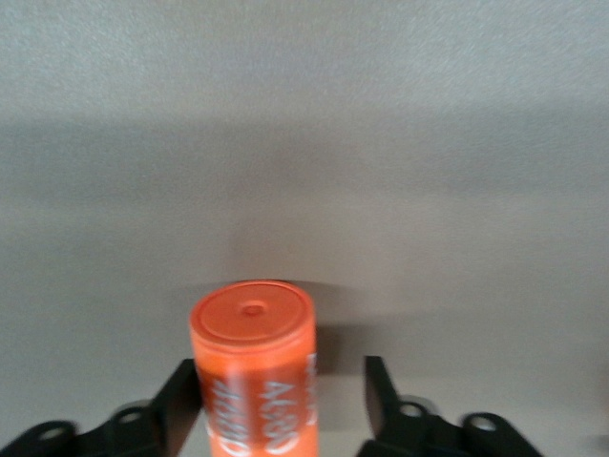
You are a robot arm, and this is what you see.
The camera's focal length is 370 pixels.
Does the surface at (146, 61) appear closer to the camera than the surface at (279, 282) in this picture? (Y/N)
Y
Locate an orange cylinder with one point.
(255, 366)
Are the camera and the surface at (32, 366) separated by more than 28 centimeters? (Y/N)
N
